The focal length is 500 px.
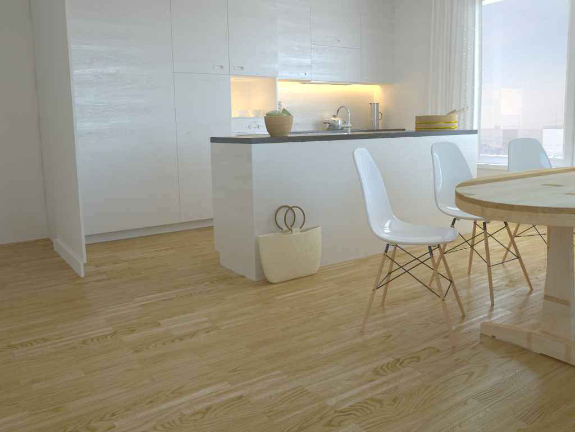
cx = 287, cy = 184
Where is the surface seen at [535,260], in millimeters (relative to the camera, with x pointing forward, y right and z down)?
(3654, 1823, 559)

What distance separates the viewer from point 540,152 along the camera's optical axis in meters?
3.62

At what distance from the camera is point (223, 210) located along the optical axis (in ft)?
11.8

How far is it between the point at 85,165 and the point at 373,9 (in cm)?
407

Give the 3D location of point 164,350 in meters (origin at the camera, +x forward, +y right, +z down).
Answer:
(2.31, -0.57, 0.77)

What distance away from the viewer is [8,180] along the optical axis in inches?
179

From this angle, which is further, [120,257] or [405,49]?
[405,49]

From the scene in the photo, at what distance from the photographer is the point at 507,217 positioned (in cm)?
181

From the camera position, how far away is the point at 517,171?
291cm

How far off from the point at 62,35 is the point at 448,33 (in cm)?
427

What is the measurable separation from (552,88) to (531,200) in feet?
12.5

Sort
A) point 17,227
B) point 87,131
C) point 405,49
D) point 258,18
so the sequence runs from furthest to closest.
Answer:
point 405,49 → point 258,18 → point 17,227 → point 87,131

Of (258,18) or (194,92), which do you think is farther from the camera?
(258,18)

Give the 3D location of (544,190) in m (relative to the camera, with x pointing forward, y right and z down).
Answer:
(2.12, 1.10, 0.02)

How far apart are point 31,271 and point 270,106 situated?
2959 millimetres

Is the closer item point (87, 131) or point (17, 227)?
point (87, 131)

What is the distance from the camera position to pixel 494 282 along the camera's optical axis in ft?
10.5

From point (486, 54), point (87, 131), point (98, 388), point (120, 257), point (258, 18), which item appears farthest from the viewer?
point (486, 54)

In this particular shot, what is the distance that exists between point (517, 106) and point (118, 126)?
13.5 ft

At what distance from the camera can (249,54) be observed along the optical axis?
517 centimetres

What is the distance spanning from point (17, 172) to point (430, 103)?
15.2 feet

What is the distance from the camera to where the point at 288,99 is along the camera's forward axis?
6208 millimetres

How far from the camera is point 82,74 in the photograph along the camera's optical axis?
4.27 m
